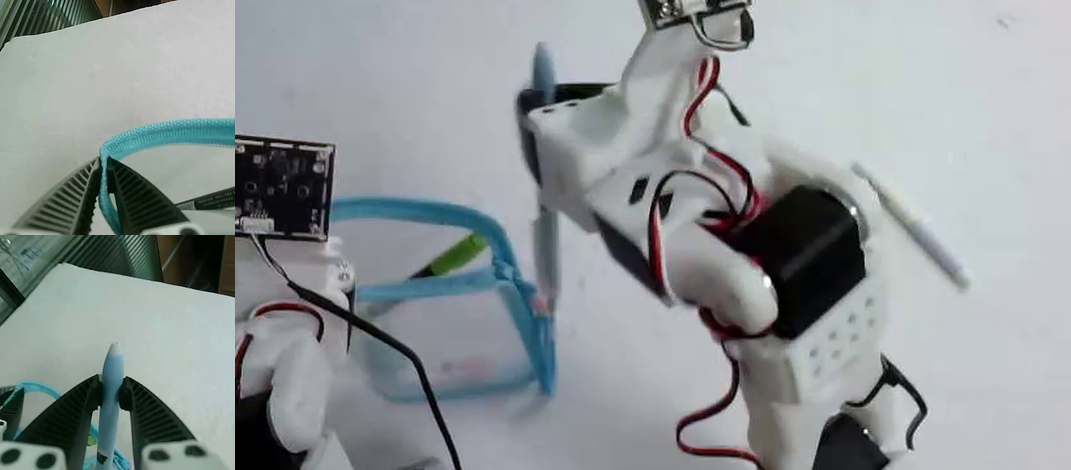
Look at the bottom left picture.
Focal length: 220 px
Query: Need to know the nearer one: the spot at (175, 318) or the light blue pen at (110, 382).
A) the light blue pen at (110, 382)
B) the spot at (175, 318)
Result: A
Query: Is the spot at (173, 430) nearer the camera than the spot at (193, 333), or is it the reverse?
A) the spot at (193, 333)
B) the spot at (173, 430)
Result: B
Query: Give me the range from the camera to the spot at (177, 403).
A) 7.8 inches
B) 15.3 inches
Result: B
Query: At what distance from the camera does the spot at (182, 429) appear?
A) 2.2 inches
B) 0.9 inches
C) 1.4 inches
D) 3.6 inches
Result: D
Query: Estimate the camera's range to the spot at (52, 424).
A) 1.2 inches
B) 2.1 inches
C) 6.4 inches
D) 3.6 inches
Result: D
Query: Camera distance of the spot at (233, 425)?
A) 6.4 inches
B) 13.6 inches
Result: B
